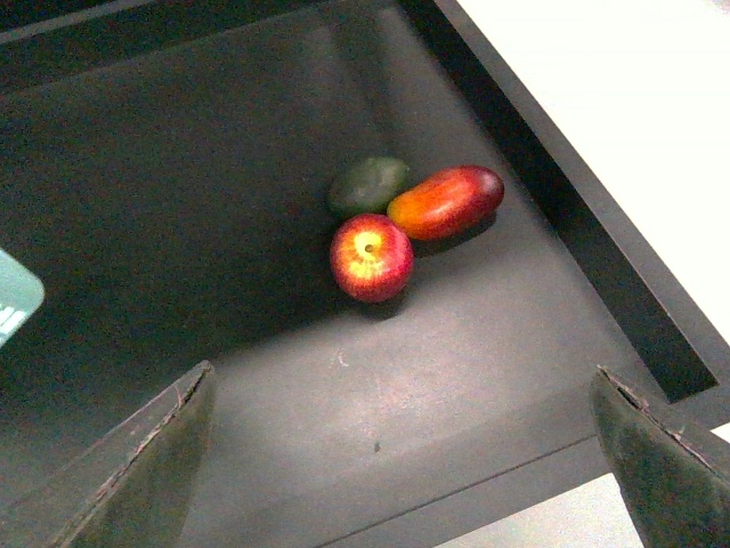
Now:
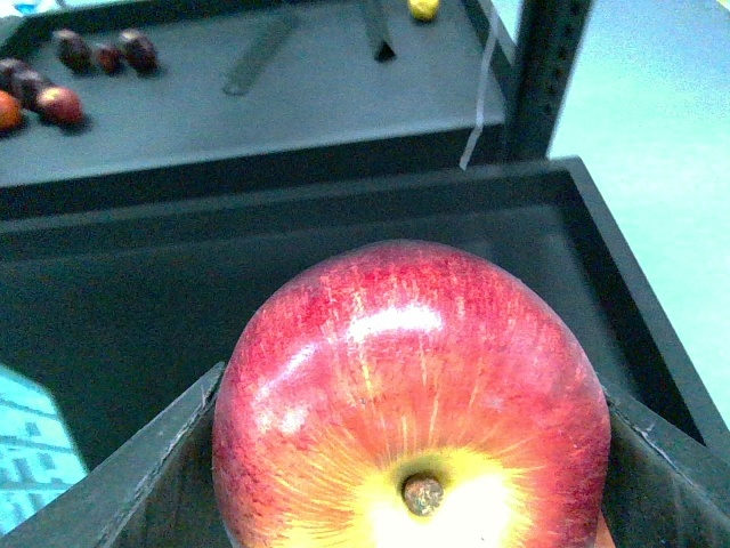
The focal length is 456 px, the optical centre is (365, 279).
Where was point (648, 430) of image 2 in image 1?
on the gripper
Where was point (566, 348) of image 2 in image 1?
moved
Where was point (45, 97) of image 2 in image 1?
out of view
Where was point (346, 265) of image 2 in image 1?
moved
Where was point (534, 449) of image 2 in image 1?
moved
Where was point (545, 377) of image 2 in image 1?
moved
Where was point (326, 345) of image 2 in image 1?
moved
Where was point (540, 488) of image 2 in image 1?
moved
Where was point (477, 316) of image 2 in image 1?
moved
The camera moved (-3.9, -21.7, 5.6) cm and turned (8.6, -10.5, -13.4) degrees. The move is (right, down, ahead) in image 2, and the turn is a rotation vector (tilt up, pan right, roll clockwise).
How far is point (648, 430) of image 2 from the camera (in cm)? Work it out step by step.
In image 1: it moves with the camera, so can't triangulate
Estimated depth ≈ 7.4 cm
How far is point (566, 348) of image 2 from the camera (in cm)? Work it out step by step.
In image 1: it moved, so can't triangulate
Estimated depth ≈ 7.4 cm
